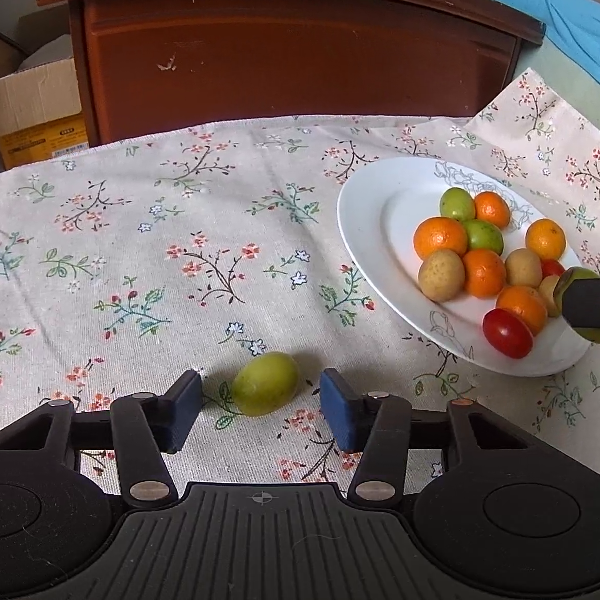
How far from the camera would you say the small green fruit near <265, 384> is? I'd estimate 15.2 centimetres.
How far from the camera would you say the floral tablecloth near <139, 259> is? I'd estimate 21.8 centimetres.
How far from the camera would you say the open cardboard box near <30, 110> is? I'd estimate 34.3 centimetres.
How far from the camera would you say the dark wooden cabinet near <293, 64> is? I'd estimate 28.6 centimetres.
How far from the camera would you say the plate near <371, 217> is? I'd estimate 23.9 centimetres.
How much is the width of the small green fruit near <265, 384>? Maybe 3.1 centimetres.
